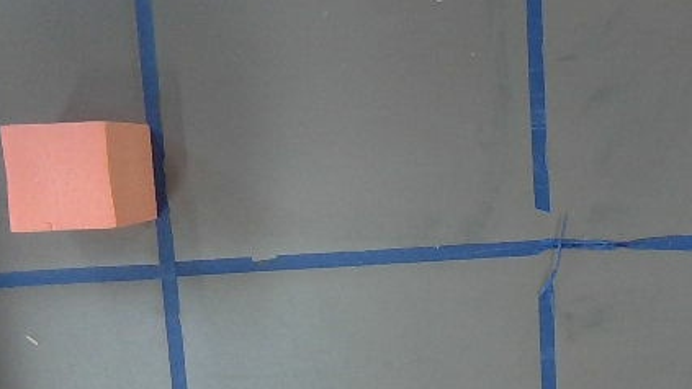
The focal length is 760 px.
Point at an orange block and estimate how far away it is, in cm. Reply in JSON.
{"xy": [76, 174], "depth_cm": 42.3}
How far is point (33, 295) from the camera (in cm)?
49.1
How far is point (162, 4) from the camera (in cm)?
46.8
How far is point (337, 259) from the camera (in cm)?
49.1
